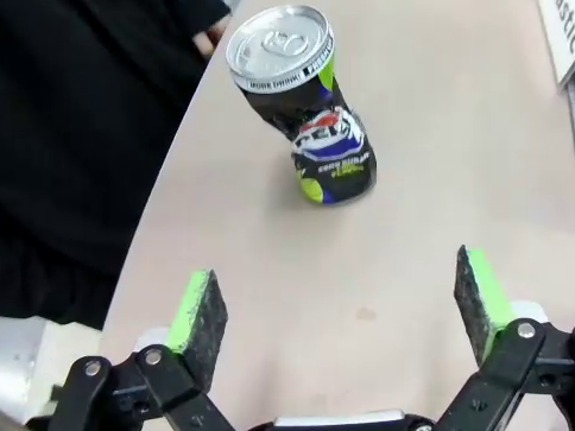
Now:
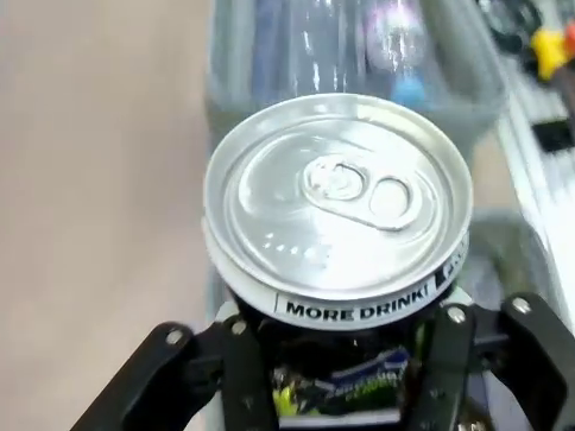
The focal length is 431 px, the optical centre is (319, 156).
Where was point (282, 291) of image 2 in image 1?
moved
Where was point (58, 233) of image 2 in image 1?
[385, 225]
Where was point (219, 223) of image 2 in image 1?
moved
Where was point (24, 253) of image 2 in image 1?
[330, 247]
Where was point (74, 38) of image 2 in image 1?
[375, 2]
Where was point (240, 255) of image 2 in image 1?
moved
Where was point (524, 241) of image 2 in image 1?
out of view
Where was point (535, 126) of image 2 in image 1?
out of view
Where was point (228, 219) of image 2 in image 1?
moved
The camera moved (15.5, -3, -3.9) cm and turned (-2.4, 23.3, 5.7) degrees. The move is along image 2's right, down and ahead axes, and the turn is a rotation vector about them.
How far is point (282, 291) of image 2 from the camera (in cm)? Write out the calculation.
Same point in image 1: it moved, so can't triangulate
Depth by eye ≈ 8.8 cm
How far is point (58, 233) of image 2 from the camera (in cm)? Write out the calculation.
Same point in image 1: (385, 225)
Lens distortion: too large to triangulate
Depth by eye ≈ 31.8 cm
